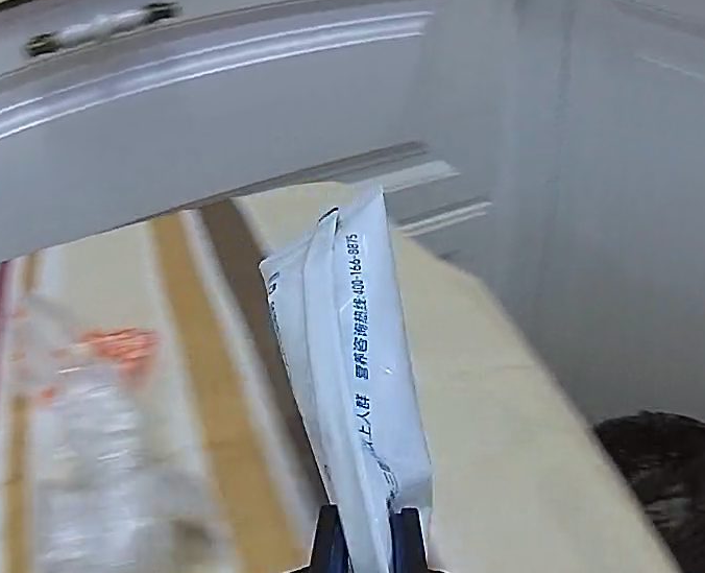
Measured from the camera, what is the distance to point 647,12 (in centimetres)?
48.8

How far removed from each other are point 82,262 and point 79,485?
8.78 inches

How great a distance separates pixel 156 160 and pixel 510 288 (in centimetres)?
48.6

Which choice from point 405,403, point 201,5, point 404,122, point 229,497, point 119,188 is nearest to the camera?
point 405,403

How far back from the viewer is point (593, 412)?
738 millimetres

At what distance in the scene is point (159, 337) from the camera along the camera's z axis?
0.302 meters

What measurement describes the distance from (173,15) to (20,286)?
9.20 inches

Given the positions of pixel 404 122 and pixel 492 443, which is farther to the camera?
pixel 404 122

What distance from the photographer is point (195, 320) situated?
0.311 metres

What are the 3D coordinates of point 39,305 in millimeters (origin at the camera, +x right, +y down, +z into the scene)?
(-143, 5, 269)

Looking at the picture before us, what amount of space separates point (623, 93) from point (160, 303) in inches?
18.12

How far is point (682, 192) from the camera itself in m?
0.520

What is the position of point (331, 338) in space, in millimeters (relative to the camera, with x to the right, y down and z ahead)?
(-5, 11, 138)

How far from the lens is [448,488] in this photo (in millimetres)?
216

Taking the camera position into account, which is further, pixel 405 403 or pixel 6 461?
pixel 6 461

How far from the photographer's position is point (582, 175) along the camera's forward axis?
0.639m

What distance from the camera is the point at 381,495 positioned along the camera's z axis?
4.68 inches

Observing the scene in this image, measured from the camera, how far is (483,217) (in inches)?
29.45

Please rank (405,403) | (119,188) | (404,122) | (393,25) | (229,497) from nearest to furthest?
(405,403), (229,497), (119,188), (393,25), (404,122)

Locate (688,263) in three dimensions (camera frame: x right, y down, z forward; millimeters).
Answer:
(309, -29, 538)

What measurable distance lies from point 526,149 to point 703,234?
244 mm

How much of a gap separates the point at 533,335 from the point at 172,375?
2.037 ft

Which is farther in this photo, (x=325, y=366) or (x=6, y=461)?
(x=6, y=461)
